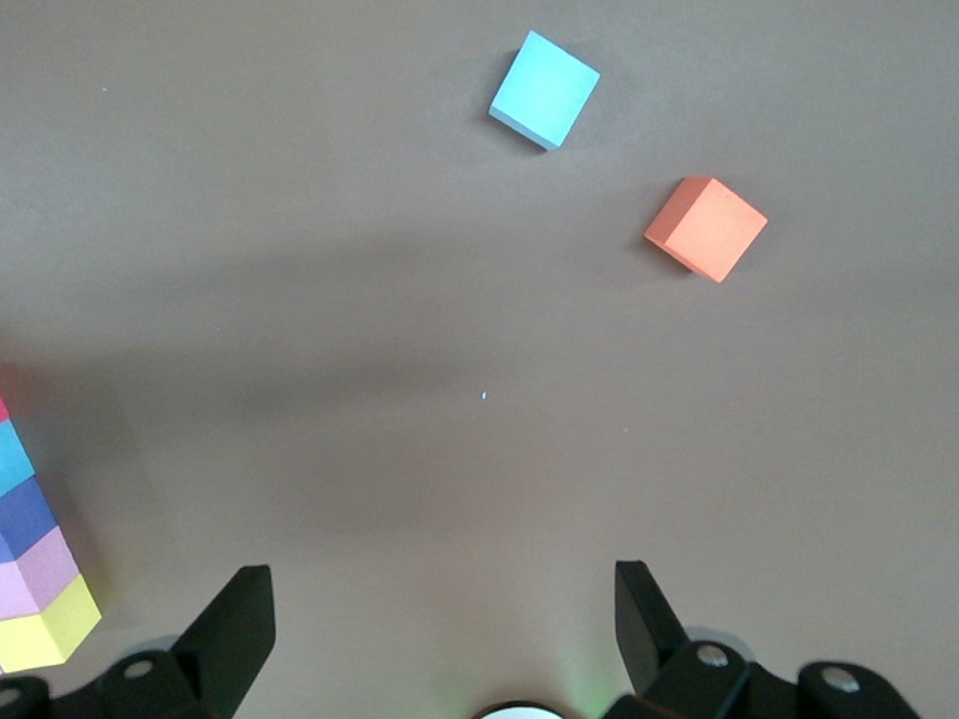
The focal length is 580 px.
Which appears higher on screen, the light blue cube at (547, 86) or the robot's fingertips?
the light blue cube at (547, 86)
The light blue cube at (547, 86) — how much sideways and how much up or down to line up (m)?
0.061 to the right and 0.231 up
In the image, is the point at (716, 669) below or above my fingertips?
below
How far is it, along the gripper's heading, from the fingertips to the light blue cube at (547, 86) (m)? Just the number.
0.289
